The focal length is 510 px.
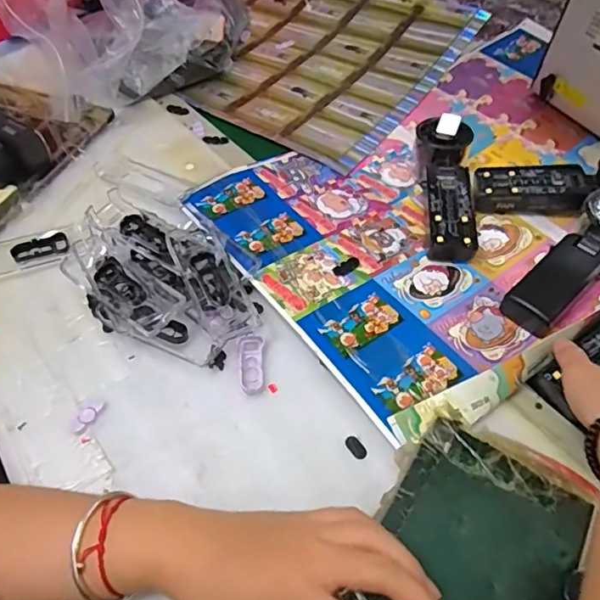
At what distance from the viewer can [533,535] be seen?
318 mm

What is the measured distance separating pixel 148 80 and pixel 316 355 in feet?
1.359

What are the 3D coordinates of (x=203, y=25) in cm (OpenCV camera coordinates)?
(-12.1, -34.2, 62.3)

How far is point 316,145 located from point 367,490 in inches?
15.70

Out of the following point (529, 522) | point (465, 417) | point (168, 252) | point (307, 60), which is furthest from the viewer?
point (307, 60)

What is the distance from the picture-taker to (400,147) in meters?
0.610

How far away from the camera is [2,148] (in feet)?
1.628

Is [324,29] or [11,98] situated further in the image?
[324,29]

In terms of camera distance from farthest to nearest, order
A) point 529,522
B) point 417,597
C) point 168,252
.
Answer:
point 168,252, point 529,522, point 417,597

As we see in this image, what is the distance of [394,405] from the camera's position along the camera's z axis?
0.389m

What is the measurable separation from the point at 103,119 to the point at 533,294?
1.638 ft

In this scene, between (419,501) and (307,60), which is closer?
(419,501)

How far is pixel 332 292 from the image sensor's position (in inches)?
17.74

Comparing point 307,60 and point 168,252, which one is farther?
point 307,60

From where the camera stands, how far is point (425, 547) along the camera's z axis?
31.6 centimetres

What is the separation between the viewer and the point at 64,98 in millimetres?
609

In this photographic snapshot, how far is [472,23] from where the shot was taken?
734mm

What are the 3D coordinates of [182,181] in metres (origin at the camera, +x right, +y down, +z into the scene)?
(-0.125, -0.127, 0.536)

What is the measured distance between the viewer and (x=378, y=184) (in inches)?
22.30

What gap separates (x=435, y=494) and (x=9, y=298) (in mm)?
384

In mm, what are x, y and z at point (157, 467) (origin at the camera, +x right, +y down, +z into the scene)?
(-101, 118, 362)

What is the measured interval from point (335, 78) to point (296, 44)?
0.111m

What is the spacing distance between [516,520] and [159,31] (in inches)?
23.96
